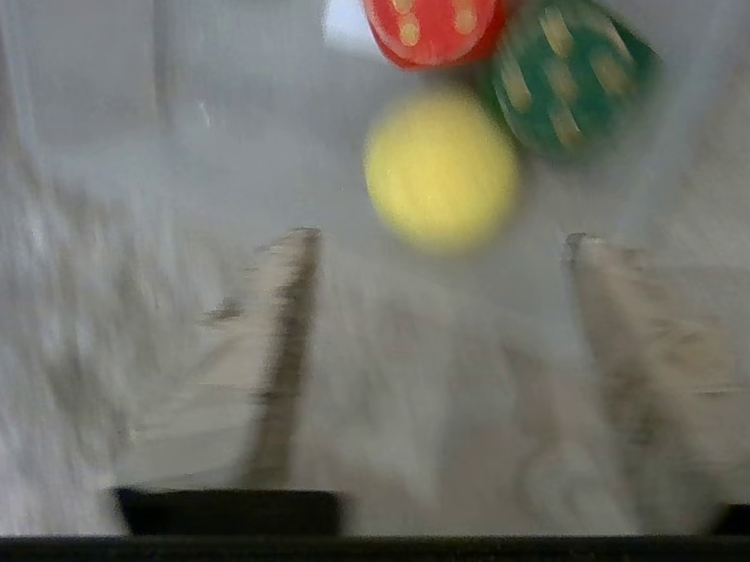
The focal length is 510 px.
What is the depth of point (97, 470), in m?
0.489
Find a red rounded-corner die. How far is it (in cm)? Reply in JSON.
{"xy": [438, 27], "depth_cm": 19.2}
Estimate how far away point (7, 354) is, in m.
0.464
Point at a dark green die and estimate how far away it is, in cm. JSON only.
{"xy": [572, 71], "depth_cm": 18.0}
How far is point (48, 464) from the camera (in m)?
0.516
